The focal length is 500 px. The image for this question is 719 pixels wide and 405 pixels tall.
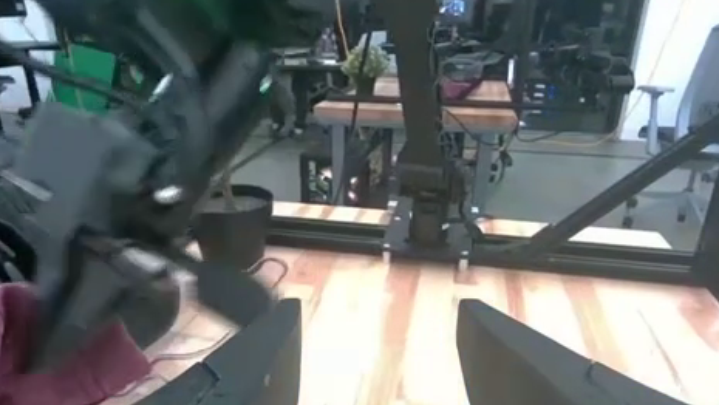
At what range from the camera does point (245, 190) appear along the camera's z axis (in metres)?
0.716

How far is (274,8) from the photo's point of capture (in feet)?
0.915

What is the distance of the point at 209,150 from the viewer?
0.257m

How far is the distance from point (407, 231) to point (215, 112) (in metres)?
0.528

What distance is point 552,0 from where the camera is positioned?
12.415 ft

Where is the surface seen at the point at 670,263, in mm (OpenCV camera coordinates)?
(413, 82, 678)

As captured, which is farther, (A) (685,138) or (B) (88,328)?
(A) (685,138)

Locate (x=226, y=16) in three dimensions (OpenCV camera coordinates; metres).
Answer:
(-0.070, -0.098, 0.267)

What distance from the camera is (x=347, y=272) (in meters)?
0.678

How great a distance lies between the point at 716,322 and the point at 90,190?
65.3cm

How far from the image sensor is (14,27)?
11.836 ft

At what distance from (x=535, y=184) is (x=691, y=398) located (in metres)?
3.000

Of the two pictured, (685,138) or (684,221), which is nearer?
(685,138)

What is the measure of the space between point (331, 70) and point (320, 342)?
11.101 ft

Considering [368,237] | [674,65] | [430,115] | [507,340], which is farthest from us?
[674,65]

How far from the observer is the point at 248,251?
656 millimetres

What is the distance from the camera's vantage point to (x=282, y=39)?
0.985 ft

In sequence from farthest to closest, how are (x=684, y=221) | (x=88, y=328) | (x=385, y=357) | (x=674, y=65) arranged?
(x=674, y=65), (x=684, y=221), (x=385, y=357), (x=88, y=328)

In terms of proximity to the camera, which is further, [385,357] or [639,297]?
[639,297]

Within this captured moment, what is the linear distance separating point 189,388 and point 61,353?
0.226 m

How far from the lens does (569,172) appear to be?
3597 millimetres

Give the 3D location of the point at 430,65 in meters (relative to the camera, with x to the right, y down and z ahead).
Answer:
(0.076, -0.148, 0.560)

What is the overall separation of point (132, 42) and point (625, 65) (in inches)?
70.47
